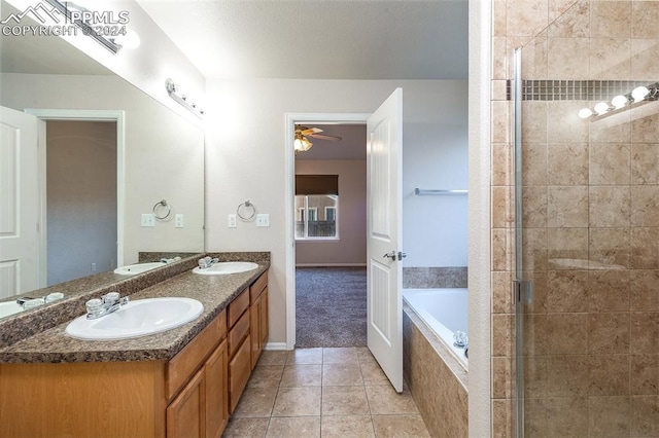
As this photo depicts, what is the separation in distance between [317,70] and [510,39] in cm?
168

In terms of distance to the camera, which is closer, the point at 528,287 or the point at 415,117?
the point at 528,287

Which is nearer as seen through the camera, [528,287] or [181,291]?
[528,287]

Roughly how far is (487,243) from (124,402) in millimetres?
1349

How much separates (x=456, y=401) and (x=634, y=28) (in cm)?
161

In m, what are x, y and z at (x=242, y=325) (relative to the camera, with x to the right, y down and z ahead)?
(-0.56, 0.69, 1.77)

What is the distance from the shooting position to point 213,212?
2514mm

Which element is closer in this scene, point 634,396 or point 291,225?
point 634,396

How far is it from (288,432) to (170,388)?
955mm

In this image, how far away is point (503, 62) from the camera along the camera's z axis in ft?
3.24

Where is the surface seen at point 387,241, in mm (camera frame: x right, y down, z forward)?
(433, 165, 2035)

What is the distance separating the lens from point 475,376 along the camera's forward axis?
1047mm

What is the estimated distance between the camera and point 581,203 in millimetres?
1026

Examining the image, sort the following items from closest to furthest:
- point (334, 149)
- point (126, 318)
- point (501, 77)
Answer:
point (501, 77)
point (126, 318)
point (334, 149)

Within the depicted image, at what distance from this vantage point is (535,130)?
100 cm

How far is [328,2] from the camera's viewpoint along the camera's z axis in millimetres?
1596

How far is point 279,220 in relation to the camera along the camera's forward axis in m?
2.52

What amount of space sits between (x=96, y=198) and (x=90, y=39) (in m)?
0.76

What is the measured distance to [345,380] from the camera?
203 centimetres

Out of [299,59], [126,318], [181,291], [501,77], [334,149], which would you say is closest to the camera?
[501,77]

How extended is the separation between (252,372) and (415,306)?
4.46 ft

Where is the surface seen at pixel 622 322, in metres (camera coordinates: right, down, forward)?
(1.10, 0.39, 1.03)

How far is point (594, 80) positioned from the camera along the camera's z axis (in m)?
1.02
